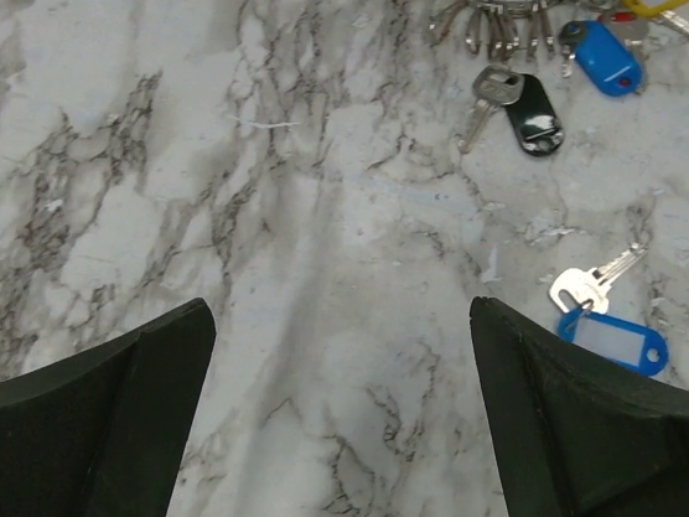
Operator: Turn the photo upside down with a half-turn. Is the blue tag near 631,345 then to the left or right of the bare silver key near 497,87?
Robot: Left.
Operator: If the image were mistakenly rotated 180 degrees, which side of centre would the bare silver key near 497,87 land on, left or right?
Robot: Left.
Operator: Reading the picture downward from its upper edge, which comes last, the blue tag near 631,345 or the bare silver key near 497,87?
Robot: The blue tag.
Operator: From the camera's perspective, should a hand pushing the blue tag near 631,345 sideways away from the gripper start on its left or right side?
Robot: Left.
